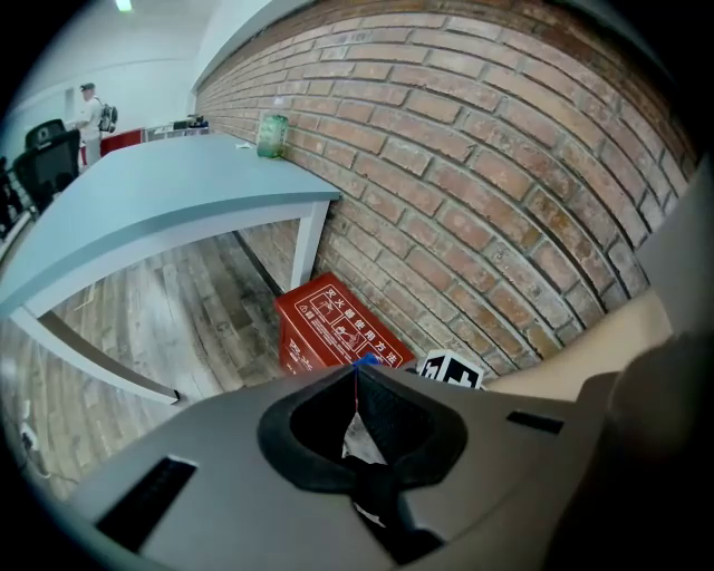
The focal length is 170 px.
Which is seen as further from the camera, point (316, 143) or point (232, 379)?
point (232, 379)

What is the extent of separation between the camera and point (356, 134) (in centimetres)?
34.6

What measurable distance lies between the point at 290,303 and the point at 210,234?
0.776 feet

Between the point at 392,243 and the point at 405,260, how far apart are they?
0.053 meters

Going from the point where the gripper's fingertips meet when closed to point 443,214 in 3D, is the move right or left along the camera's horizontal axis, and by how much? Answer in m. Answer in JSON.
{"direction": "right", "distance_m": 0.171}

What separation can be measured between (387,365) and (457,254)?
30.0 cm

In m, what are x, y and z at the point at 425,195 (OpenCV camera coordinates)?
(0.146, -0.182, 0.318)

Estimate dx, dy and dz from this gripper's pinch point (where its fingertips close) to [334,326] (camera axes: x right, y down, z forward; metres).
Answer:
(-0.063, 0.056, 0.297)

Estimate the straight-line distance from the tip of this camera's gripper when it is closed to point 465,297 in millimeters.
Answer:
331

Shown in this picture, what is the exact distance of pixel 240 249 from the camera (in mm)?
1163

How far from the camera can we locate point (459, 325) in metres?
0.371

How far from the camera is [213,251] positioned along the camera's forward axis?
1.054 metres

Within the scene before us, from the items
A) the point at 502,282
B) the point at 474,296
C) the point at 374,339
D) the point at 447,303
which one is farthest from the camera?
the point at 374,339

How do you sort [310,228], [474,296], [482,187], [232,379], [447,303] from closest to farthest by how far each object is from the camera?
[482,187] → [474,296] → [447,303] → [310,228] → [232,379]

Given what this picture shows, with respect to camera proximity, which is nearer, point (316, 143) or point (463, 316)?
point (463, 316)

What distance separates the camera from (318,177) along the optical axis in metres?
0.460

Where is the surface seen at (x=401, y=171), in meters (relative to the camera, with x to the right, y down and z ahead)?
(0.099, -0.246, 0.327)

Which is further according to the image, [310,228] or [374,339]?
[310,228]

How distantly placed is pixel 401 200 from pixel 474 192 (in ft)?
0.511

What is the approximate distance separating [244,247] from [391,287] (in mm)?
1203

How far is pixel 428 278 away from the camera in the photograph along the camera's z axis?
14.99 inches

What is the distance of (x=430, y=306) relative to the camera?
40.4 cm

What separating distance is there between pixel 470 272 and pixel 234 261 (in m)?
1.357

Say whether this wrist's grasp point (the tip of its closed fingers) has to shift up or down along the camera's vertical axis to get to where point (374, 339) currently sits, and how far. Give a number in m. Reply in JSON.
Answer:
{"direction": "down", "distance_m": 0.094}

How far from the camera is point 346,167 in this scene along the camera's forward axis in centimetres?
40.2

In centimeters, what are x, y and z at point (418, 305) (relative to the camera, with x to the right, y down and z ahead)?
(16.4, 6.0, 42.4)

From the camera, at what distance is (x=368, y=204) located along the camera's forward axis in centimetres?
40.6
